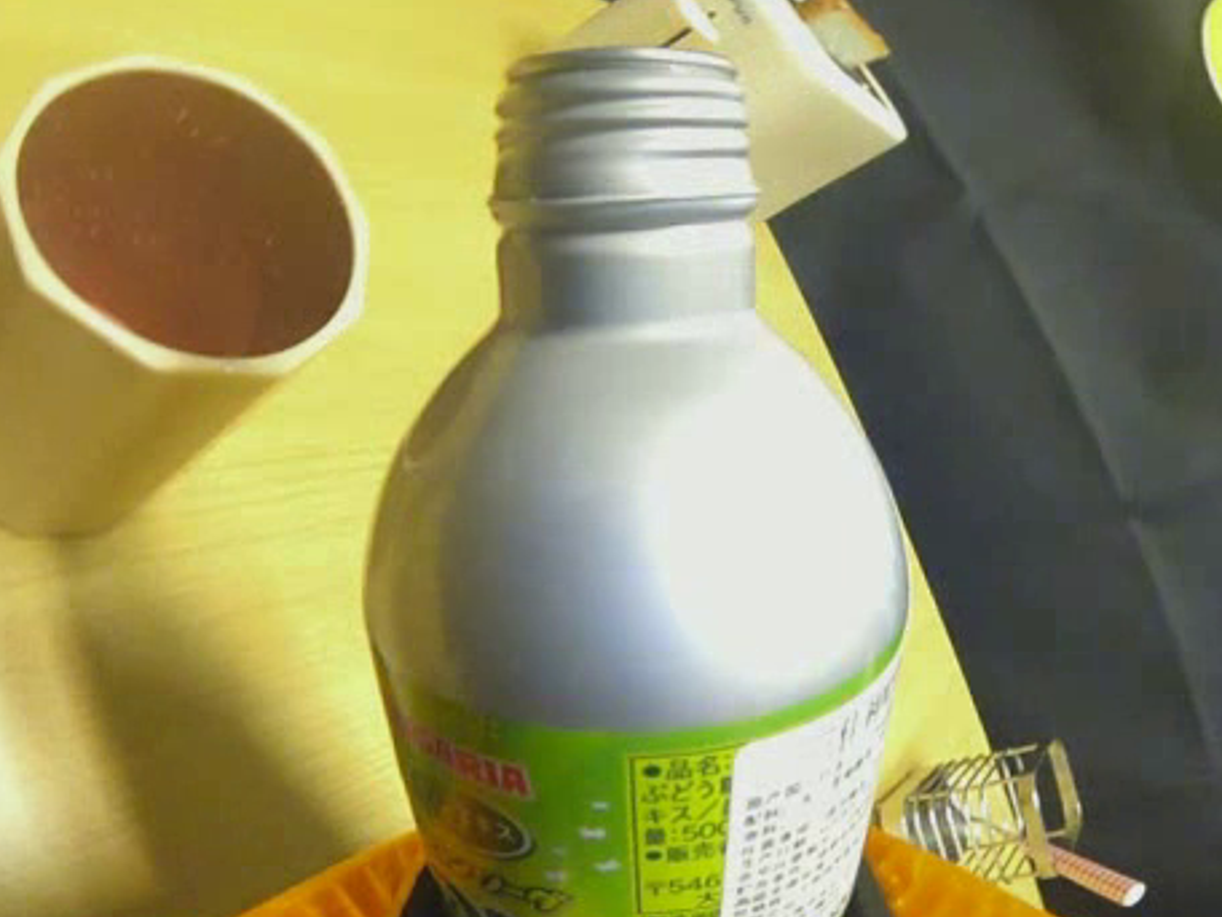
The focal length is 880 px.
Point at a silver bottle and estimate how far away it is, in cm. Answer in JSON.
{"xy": [633, 556], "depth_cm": 7.7}
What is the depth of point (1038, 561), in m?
0.703
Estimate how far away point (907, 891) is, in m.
0.118
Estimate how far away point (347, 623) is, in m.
0.285
